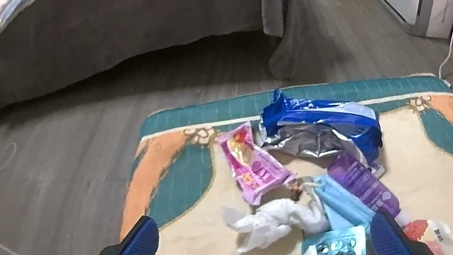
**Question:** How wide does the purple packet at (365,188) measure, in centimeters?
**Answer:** 2.9cm

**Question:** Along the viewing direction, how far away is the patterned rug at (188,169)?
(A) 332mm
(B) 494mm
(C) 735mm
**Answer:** (A)

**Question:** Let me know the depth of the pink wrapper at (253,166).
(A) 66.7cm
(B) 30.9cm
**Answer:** (B)

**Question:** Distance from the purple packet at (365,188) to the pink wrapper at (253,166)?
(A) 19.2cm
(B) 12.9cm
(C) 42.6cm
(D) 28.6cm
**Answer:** (B)

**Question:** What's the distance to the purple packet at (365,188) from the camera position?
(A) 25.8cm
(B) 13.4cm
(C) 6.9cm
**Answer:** (A)

